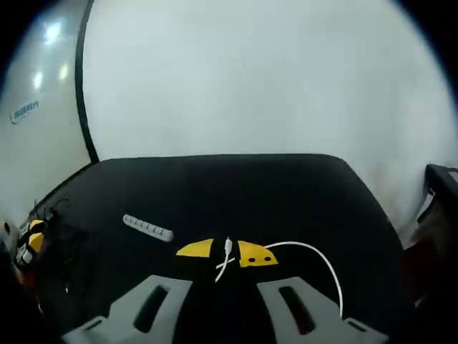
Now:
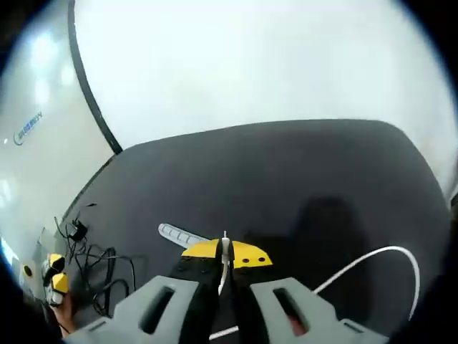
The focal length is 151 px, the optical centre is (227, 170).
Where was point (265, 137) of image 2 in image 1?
[214, 165]
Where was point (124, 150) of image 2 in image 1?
[100, 161]
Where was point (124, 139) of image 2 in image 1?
[102, 151]
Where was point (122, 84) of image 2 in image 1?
[111, 101]
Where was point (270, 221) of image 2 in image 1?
[199, 218]
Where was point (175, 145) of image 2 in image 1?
[145, 164]
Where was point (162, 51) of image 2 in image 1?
[149, 82]
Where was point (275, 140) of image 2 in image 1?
[221, 167]
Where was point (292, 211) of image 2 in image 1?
[215, 213]
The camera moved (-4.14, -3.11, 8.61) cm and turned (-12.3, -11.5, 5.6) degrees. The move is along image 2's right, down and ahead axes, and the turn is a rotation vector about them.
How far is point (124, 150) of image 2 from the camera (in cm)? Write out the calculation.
In image 1: (100, 161)
Lens distortion: too large to triangulate
Estimated depth ≈ 73.0 cm
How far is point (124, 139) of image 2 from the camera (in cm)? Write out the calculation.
In image 1: (102, 151)
Lens distortion: too large to triangulate
Estimated depth ≈ 67.7 cm
